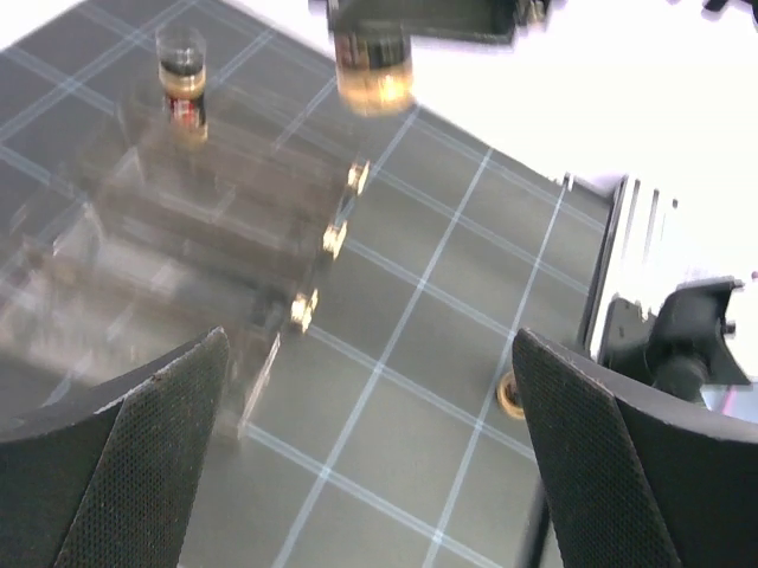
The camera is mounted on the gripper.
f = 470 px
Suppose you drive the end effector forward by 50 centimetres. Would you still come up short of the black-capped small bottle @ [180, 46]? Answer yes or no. no
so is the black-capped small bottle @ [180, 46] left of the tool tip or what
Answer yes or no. yes
